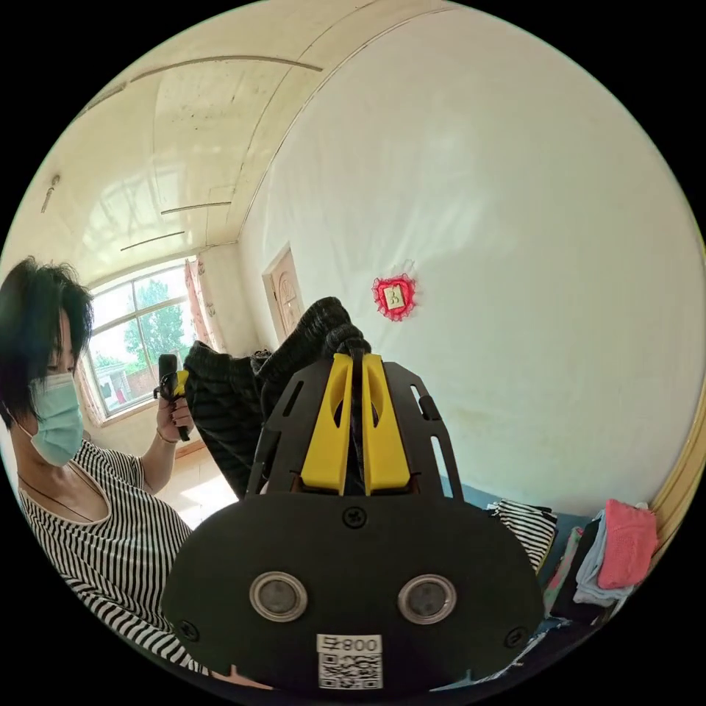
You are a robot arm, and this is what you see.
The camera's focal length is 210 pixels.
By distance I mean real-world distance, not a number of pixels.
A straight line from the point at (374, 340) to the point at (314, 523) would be 50.9 in long.
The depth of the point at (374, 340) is 51.9 in.
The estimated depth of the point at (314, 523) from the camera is 1.7 in.
